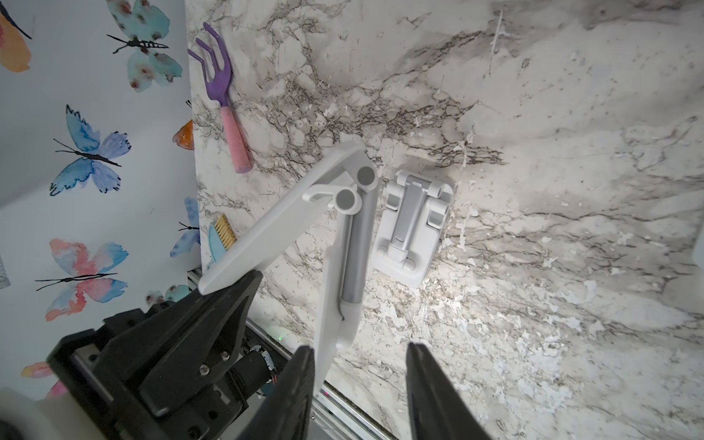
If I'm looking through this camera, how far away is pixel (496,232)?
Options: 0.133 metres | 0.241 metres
0.241 metres
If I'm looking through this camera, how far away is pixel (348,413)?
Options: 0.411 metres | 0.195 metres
0.411 metres
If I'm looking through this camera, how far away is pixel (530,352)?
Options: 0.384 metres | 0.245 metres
0.245 metres
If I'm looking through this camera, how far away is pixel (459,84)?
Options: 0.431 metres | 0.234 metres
0.234 metres
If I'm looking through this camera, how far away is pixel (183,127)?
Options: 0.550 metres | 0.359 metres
0.550 metres
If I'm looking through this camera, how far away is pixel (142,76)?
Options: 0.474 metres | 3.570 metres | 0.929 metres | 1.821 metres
0.474 metres
